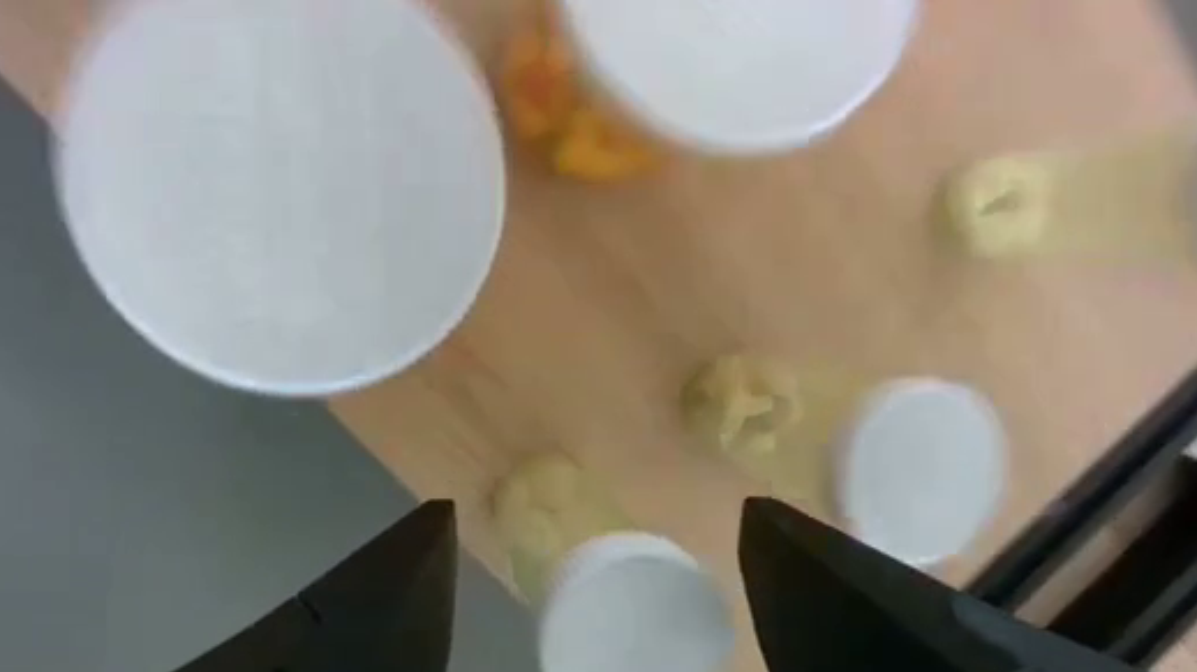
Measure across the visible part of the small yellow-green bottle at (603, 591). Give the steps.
Actual span ≈ 2.1 cm
Endpoints: (539, 656), (660, 535)
Apparent span = √((660 - 539)² + (656 - 535)²) = 171 px
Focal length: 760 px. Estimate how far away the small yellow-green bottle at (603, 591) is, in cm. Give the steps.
Distance = focal length · actual span / apparent span = 760 · 2.1 / 171 = 9.3 cm
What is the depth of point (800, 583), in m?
0.088
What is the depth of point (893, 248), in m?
0.162
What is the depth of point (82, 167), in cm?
7.0
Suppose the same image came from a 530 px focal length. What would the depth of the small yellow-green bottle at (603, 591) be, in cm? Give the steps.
Distance = focal length · actual span / apparent span = 530 · 2.1 / 171 = 6.5 cm
